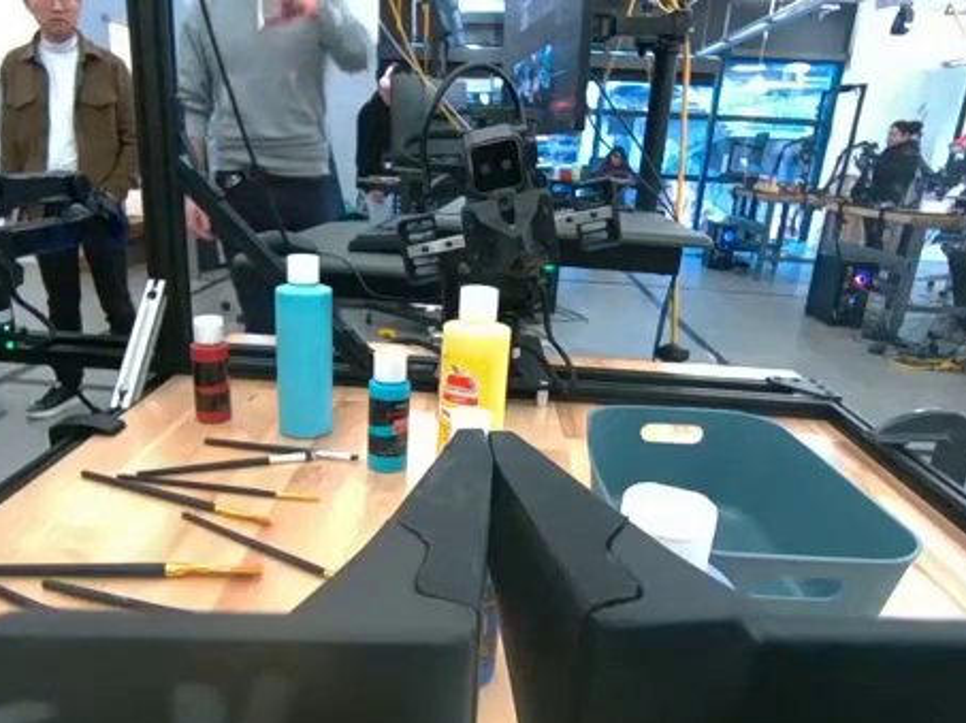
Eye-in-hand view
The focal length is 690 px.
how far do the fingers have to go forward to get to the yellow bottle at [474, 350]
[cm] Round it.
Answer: About 36 centimeters along the axis.
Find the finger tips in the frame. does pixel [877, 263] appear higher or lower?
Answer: In the frame, pixel [877, 263] appears higher than the finger tips.
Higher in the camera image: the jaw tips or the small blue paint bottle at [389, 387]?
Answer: The small blue paint bottle at [389, 387] is higher in the camera image.
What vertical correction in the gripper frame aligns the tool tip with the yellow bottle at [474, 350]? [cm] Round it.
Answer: It's 9 centimeters down in the gripper's frame.
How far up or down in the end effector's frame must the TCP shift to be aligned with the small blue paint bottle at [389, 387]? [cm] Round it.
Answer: Shift 14 centimeters down.
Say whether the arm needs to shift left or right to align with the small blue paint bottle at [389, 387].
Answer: Pretty sure it's left.
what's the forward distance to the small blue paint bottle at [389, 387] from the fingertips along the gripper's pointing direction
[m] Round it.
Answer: That'd be 0.42 meters.
